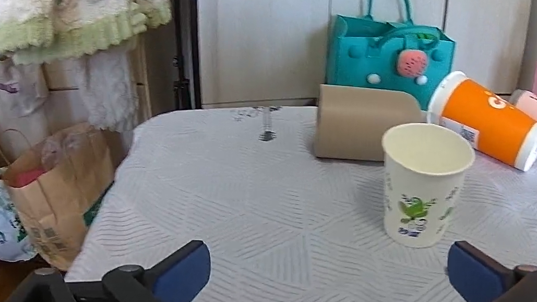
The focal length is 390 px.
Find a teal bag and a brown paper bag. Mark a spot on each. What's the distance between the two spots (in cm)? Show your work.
Teal bag: pixel (365, 47), depth: about 83.0 cm
Brown paper bag: pixel (57, 207), depth: about 76.8 cm
Gap in the image plane: about 81.2 cm
Depth gap = 83.0 - 76.8 = 6.2 cm
Straight-line distance = sqrt(gap in the image plane^2 + depth gap^2) = sqrt(81.2^2 + 6.2^2) = 81.4 cm
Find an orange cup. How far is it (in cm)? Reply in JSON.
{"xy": [463, 106], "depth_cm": 43.1}
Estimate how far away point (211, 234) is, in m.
0.292
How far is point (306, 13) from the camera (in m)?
0.957
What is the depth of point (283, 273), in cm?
26.3
